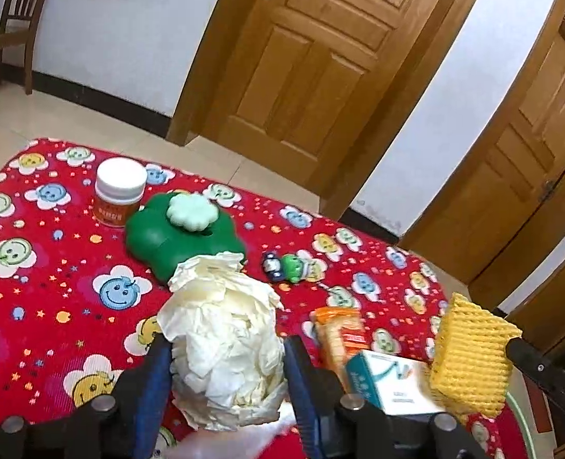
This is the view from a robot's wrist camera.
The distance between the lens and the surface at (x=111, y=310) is 7 in.
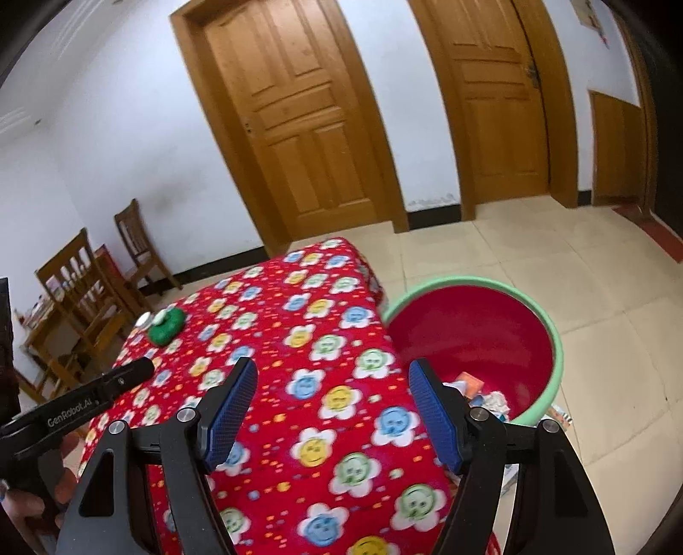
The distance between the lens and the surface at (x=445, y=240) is 55 in.
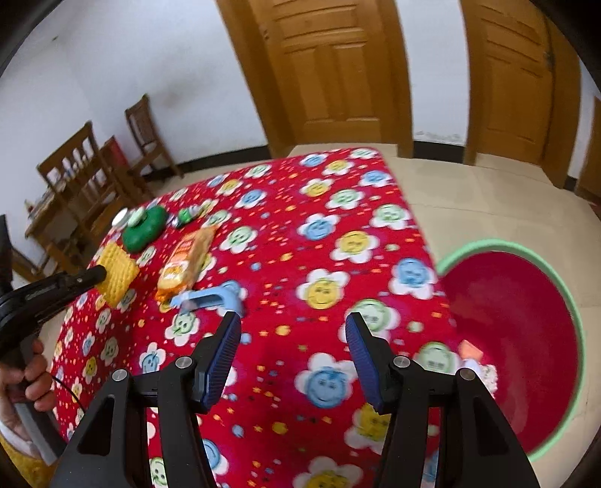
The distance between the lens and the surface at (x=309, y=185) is 11 in.
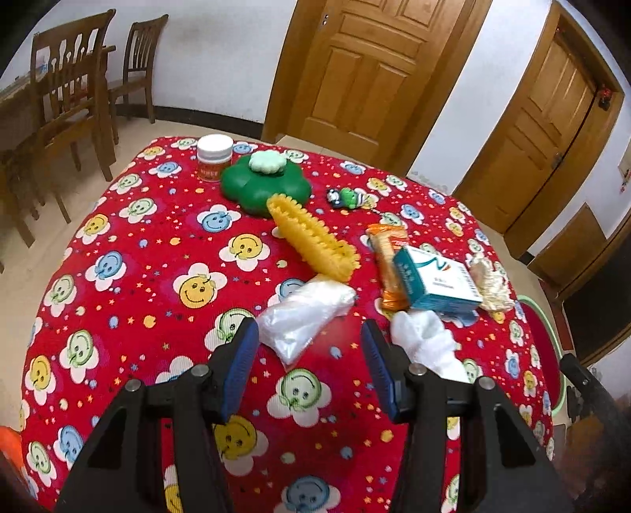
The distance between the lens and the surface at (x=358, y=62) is 44 in.
